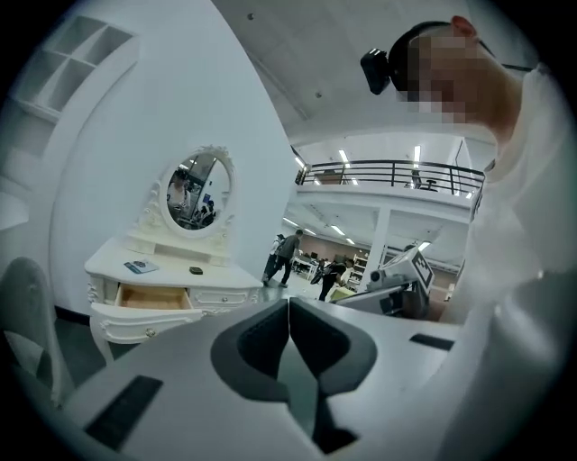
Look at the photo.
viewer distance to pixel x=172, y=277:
510 millimeters
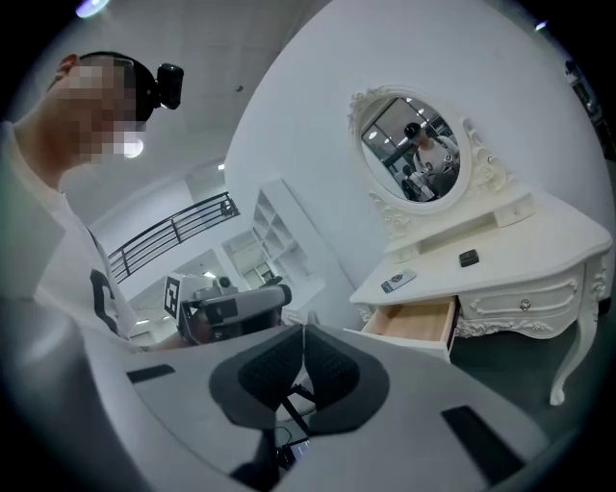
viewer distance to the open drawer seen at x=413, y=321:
466 millimeters
